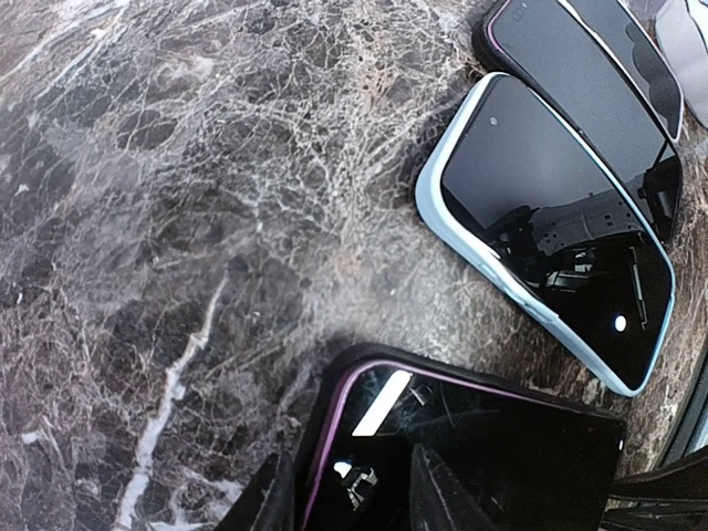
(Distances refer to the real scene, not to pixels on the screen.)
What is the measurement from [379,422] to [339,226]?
0.194 ft

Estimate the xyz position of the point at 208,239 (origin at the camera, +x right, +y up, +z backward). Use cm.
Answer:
(-4.0, 0.8, -10.7)

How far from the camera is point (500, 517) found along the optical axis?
10.9 centimetres

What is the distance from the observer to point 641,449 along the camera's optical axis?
0.151 meters

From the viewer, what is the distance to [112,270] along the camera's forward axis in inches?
3.89

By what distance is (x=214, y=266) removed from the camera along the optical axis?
10.7cm

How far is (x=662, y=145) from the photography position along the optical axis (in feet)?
0.512

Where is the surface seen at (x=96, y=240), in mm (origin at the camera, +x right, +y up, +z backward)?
(-75, 8, -98)

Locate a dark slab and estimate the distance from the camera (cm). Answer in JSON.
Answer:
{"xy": [586, 100], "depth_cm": 13.8}

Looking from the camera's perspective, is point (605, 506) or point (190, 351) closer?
point (190, 351)

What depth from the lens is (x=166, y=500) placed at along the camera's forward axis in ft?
0.315

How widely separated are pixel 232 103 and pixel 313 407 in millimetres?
99

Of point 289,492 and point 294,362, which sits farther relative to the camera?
point 294,362

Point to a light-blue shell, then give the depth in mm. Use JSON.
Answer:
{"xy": [430, 199], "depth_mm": 111}

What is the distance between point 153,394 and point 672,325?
0.840 feet

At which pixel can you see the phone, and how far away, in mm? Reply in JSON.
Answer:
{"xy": [487, 444], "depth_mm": 108}

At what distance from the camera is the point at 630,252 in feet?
0.448

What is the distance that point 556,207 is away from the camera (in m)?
0.125

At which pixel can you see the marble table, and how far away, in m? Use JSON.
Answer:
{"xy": [167, 221], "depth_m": 0.104}

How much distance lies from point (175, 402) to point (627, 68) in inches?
10.52
